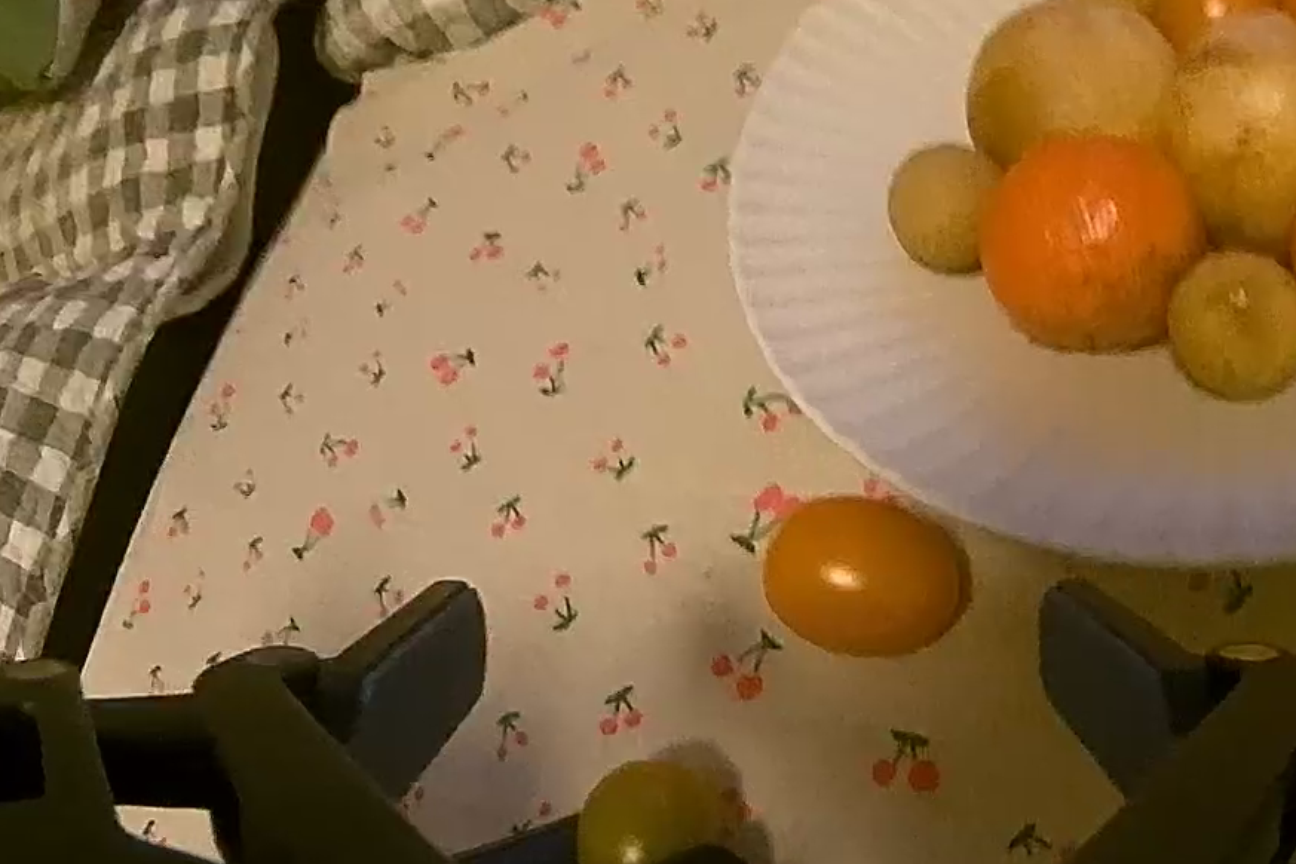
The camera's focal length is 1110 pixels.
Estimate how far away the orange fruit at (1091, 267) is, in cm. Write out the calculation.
True size ~ 3.9 cm
Endpoints: (1091, 135), (1091, 351)
Size in pixels = 351 - 135 = 216 px
Distance = focal length * true size / size in pixels = 1110 * 3.9 / 216 = 20.0 cm
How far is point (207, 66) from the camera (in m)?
0.40
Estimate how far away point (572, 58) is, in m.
0.38
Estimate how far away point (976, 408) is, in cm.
19.8
